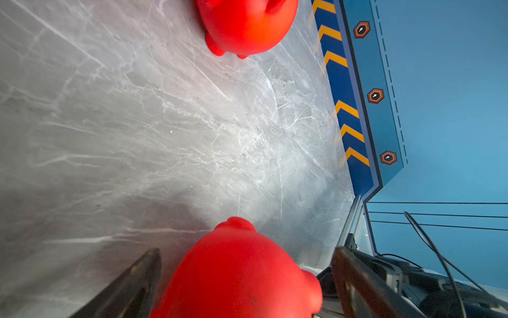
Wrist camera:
To be aimed dead at the red piggy bank at (247, 25), I should move in my camera view up.
The approach depth from the fingertips to the red piggy bank at (247, 25) is about 5.6in.
